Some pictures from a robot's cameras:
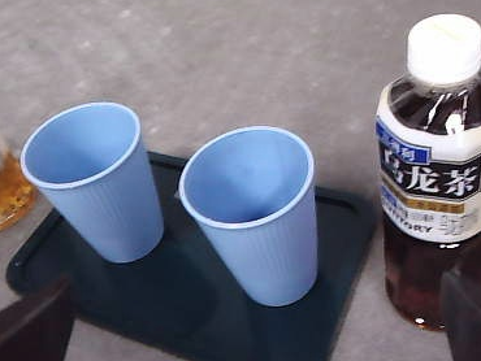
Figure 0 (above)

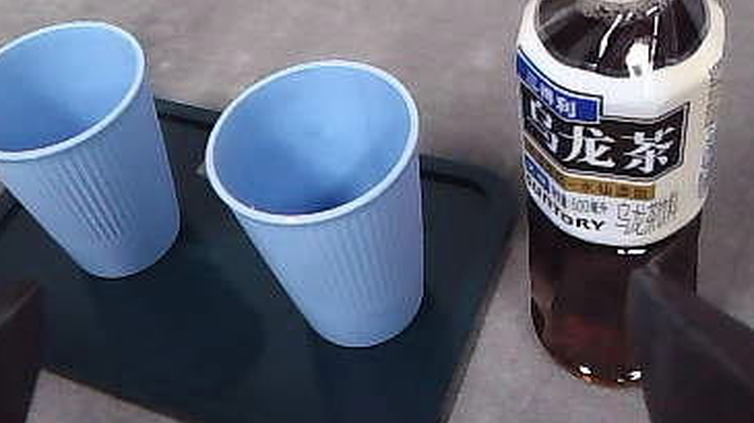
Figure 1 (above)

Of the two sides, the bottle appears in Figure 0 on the right.
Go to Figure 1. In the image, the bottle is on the right.
